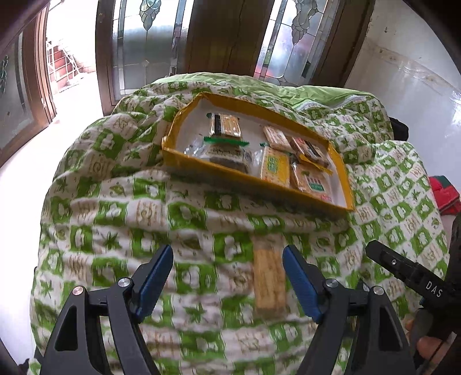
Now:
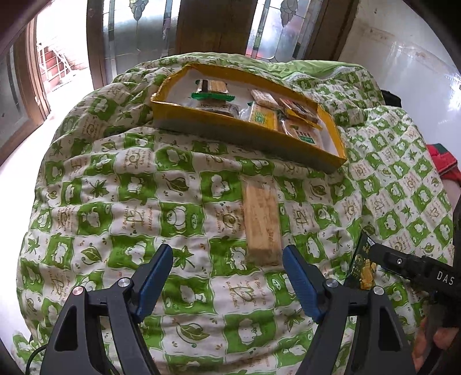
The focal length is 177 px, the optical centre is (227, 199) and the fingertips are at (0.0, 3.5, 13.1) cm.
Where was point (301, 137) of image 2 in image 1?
[311, 185]
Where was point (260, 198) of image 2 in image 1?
[270, 260]
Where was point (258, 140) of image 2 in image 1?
[270, 195]
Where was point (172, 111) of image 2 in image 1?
[184, 161]
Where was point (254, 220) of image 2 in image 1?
[263, 283]
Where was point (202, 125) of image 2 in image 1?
[216, 177]
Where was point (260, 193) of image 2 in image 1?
[270, 256]
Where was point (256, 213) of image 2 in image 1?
[265, 277]
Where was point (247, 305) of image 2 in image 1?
[253, 353]
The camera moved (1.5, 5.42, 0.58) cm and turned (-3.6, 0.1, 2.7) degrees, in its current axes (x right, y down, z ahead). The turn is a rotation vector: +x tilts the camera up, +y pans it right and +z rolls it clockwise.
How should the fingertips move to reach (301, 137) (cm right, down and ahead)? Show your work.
Match in image 1: (311, 185)
Lens distortion: too large to triangulate
Estimated depth ~ 25.2 cm
Right of the camera ~ 11.7 cm
Down from the camera ~ -9.9 cm
Offset = (right, down, depth) - fingertips = (11.7, -9.9, 25.2) - (0.0, 3.5, 13.1) = (11.7, -13.4, 12.1) cm
Between the fingers? no
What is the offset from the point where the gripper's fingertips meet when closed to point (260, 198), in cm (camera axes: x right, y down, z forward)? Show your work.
Match in image 1: (270, 260)
Lens distortion: too large to triangulate
Estimated depth ~ 17.8 cm
Right of the camera = (x - centre x) * depth / focal length = (260 - 227) * 17.8 / 177 = 3.3 cm
Down from the camera = (y - centre y) * depth / focal length = (198 - 199) * 17.8 / 177 = -0.1 cm
Offset = (right, down, depth) - fingertips = (3.3, -0.1, 17.8) - (0.0, 3.5, 13.1) = (3.3, -3.6, 4.7) cm
Between the fingers? no
